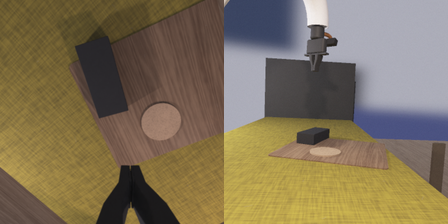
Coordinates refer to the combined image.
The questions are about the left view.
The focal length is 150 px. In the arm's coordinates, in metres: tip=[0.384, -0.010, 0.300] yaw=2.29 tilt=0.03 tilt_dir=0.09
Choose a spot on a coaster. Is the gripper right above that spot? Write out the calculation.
Coaster: at (161, 121)
Spot straight below the gripper: (124, 109)
Gap right in the picture ≈ 0.092 m
Gap up in the picture ≈ -0.038 m
Picture right, in the arm's axes = (cos(yaw), sin(yaw)) = (cos(2.29), sin(2.29)) = (-0.659, 0.752)
Picture up, in the arm's axes = (-sin(yaw), cos(yaw)) = (-0.752, -0.659)
Move = gap right × picture right + gap up × picture up = 0.092 × (-0.659, 0.752) + (-0.038) × (-0.752, -0.659) = (-0.032, 0.094) m
Target = tip + move = (0.384, -0.010) + (-0.032, 0.094) = (0.352, 0.084) m
Distance to move = √((-0.032)² + 0.094²) = 0.099 m
Lined up (within 0.02 m)? 0.099 ≥ 0.02, so no
